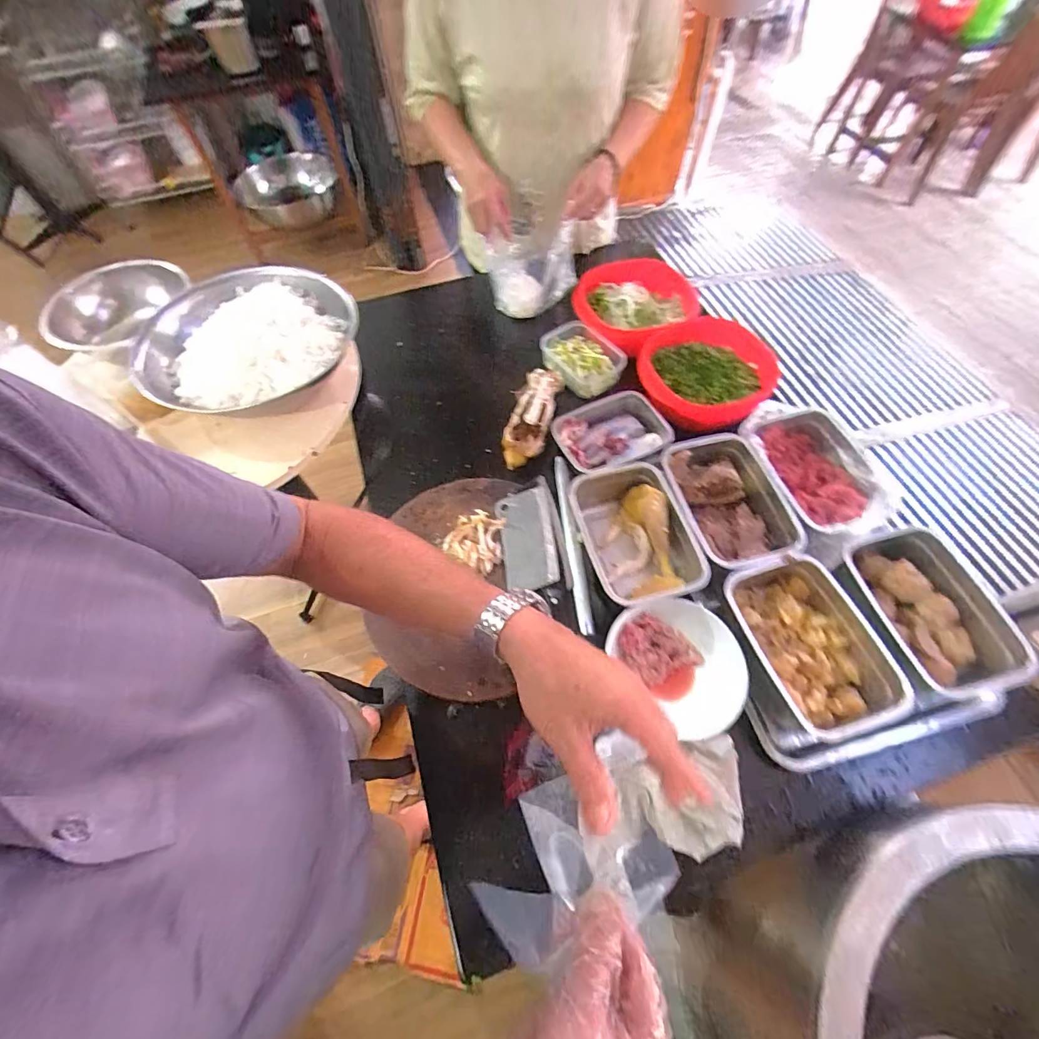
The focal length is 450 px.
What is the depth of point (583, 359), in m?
0.870
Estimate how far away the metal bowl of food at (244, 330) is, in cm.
80.9
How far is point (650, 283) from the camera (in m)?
0.912
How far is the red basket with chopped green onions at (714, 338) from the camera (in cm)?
85.6
